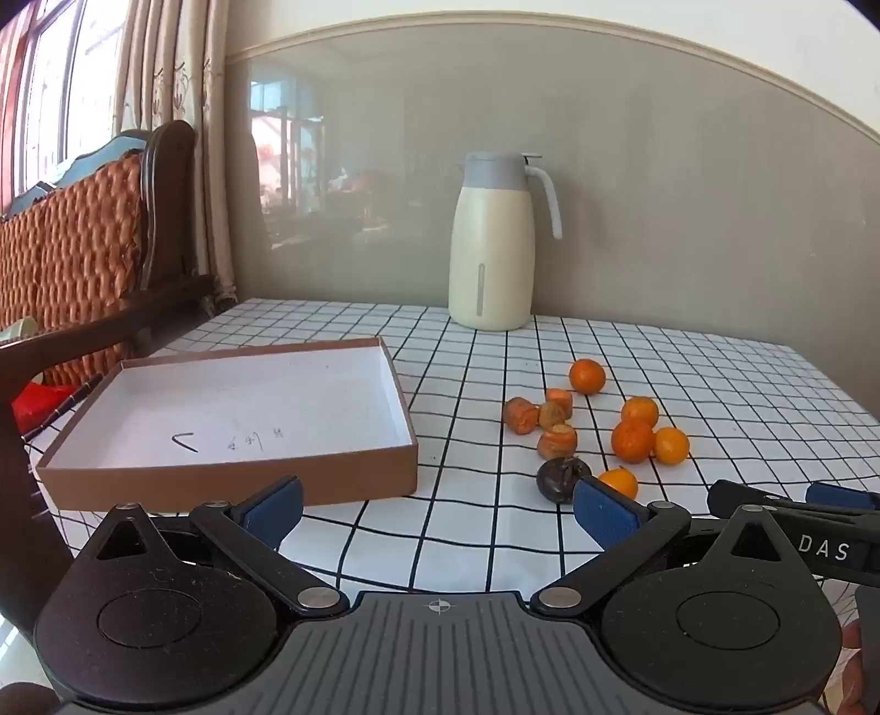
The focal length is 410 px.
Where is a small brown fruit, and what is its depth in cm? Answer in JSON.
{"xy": [521, 416], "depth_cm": 36.7}
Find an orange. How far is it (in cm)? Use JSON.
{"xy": [670, 443], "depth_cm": 31.9}
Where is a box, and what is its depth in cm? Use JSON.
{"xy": [175, 433], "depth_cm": 34.8}
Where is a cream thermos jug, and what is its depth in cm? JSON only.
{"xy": [493, 224], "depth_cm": 55.7}
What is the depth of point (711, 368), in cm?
52.3
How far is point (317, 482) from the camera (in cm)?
27.4
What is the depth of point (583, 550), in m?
0.249
